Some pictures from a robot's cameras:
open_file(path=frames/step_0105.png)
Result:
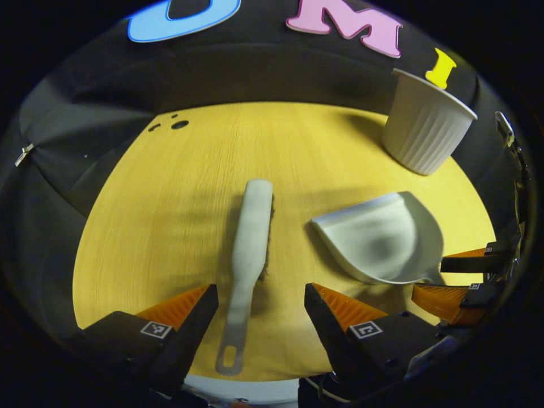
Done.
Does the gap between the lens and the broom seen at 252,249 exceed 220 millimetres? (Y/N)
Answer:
N
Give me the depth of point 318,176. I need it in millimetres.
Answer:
315
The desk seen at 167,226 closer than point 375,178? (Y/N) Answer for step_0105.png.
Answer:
Y
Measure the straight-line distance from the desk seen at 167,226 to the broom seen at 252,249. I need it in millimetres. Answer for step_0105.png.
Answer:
164
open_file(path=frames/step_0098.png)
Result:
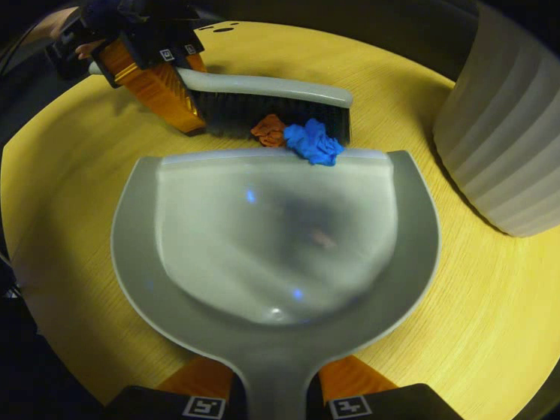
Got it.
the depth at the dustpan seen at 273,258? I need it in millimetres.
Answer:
160
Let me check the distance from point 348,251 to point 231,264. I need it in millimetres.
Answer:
82
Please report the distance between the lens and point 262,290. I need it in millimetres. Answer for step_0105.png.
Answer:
202
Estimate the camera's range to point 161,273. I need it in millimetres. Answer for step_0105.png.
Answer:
204
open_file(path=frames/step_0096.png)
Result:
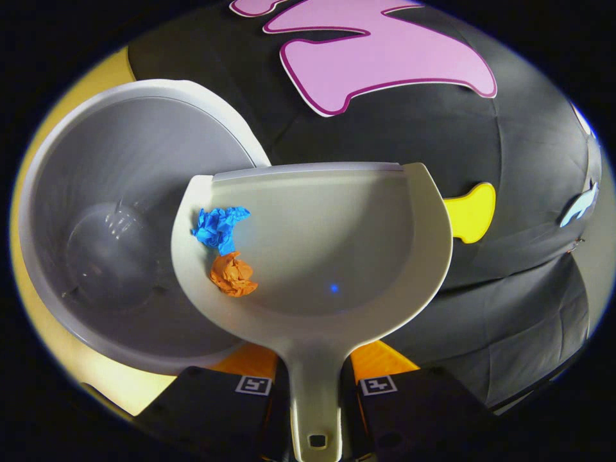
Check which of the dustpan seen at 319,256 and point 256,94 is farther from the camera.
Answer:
point 256,94
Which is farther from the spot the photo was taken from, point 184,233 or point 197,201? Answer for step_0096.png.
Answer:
point 197,201
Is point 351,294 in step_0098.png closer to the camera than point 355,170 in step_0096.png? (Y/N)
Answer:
Y
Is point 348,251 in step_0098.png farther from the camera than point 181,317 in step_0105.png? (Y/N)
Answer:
Y
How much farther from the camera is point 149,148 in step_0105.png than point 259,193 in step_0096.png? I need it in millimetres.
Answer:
191
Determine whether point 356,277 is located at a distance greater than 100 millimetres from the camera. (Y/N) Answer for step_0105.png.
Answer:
Y
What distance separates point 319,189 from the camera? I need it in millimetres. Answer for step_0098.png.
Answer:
179
